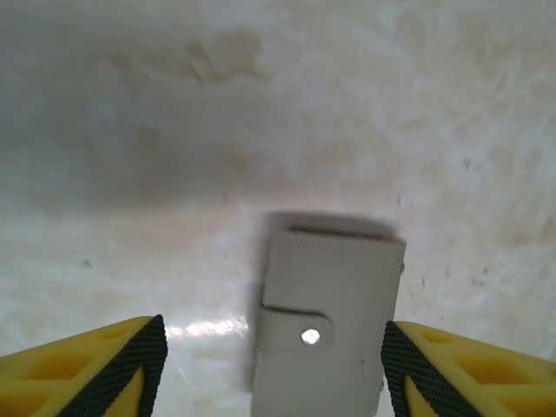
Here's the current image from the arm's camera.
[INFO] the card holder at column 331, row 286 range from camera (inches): 7.1
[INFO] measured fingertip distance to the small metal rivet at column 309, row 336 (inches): 3.7
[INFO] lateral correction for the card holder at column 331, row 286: right
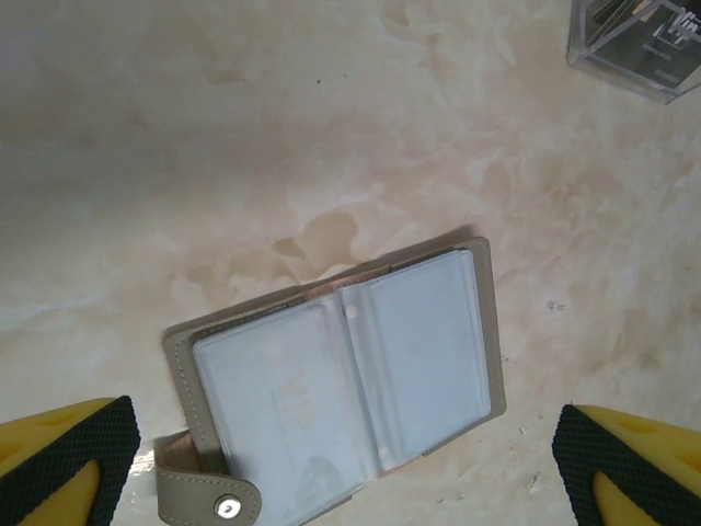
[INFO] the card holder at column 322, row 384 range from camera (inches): 7.3
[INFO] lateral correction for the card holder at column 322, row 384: left
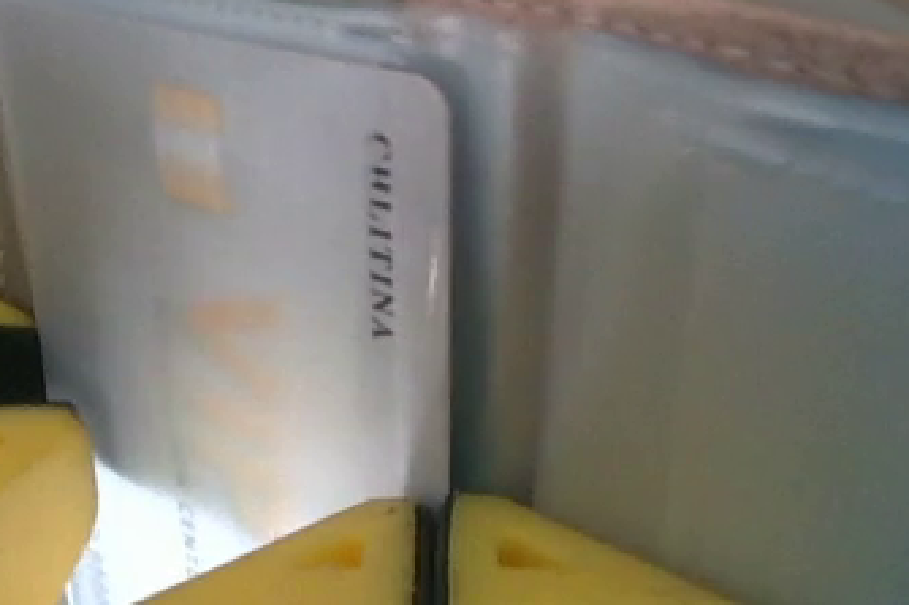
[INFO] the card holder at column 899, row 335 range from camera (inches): 2.6
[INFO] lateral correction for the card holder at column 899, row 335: right
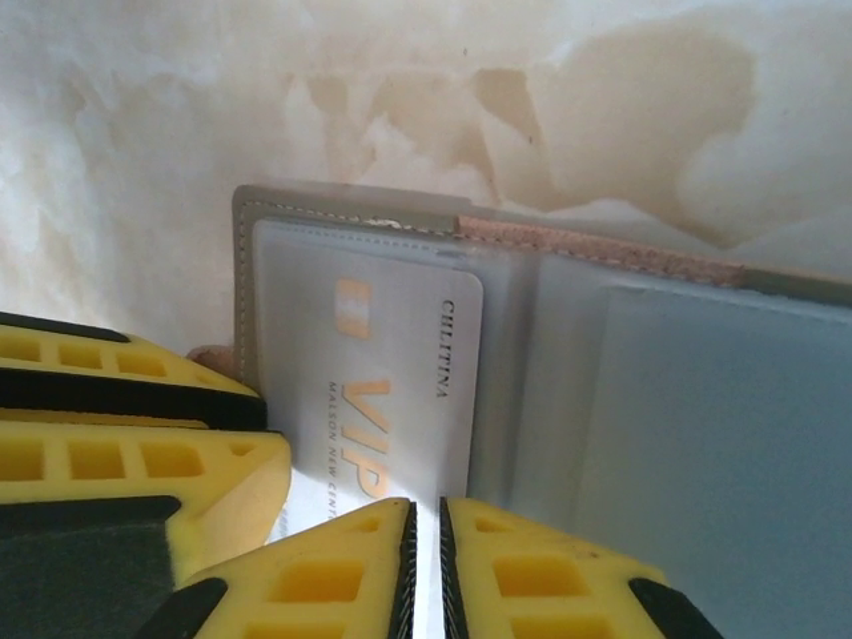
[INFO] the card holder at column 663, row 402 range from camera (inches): 3.1
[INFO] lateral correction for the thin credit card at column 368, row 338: left
